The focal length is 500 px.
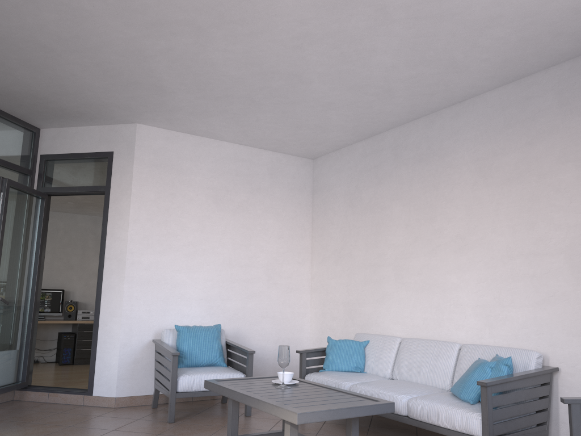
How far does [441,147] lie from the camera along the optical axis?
475 cm

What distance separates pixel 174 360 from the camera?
444cm

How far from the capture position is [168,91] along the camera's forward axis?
4.52 metres

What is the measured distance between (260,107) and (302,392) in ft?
8.86

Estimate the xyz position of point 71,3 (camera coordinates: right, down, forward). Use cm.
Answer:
(-140, -137, 321)

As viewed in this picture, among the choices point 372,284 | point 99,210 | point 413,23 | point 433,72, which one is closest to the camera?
point 413,23

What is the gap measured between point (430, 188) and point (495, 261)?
998 mm

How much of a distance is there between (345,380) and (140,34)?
3.24 m

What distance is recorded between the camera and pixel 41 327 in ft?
29.3

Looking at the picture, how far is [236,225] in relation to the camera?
231 inches

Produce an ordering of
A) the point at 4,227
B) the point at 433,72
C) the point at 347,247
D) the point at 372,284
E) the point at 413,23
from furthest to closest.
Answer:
1. the point at 347,247
2. the point at 372,284
3. the point at 4,227
4. the point at 433,72
5. the point at 413,23

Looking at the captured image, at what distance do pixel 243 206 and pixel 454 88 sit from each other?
272 cm

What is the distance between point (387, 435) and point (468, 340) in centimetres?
104

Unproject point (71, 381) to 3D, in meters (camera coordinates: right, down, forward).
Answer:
(-3.04, 2.27, 7.00)

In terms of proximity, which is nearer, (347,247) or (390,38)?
(390,38)

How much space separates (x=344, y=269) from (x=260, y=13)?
3.25 m

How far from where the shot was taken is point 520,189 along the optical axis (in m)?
4.00

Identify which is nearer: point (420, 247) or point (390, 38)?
point (390, 38)

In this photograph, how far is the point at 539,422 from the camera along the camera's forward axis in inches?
133

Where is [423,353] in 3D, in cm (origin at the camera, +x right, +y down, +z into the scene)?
(114, 117, 433)

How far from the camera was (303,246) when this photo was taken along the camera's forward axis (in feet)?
20.7

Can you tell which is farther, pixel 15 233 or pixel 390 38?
pixel 15 233

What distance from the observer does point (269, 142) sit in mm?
5898
